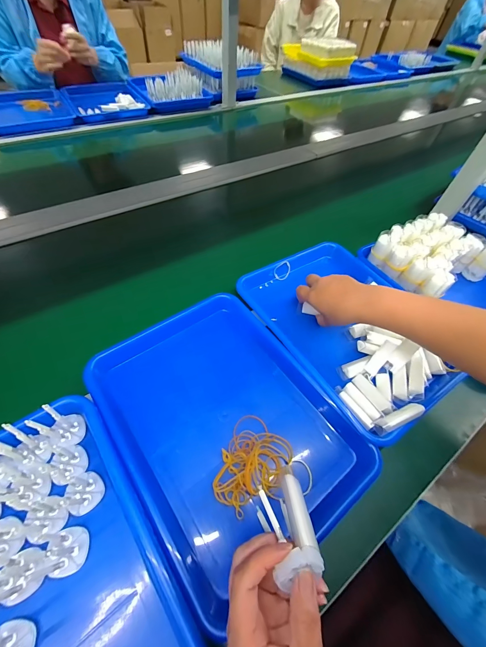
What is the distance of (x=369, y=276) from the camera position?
51.1cm

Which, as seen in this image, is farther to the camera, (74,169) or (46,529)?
(74,169)

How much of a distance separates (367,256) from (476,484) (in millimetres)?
628

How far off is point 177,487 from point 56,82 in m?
1.470

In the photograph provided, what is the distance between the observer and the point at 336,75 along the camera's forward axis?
1.269m

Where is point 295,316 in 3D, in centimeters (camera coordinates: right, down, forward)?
(9.1, -1.2, 45.9)

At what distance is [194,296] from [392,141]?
138.4cm

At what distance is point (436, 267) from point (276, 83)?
214.2cm

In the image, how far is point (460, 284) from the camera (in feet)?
1.804

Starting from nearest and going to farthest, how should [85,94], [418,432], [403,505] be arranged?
[403,505] < [418,432] < [85,94]

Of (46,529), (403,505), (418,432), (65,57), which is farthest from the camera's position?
(65,57)

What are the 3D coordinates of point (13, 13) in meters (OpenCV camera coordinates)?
(-0.777, -1.049, 0.904)

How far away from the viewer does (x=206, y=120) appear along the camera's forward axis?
3.760ft

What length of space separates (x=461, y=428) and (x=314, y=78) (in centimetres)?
158.6

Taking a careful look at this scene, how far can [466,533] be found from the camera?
1.018 ft

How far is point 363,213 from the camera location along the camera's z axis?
91.4cm

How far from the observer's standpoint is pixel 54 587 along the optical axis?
0.795 feet

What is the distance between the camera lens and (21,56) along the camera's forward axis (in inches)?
36.10

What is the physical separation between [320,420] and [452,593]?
0.183 metres

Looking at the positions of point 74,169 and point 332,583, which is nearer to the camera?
point 332,583

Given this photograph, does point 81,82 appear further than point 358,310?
Yes

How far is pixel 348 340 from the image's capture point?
1.433 ft

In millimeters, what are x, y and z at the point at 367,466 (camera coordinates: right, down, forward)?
(147, 168, 315)
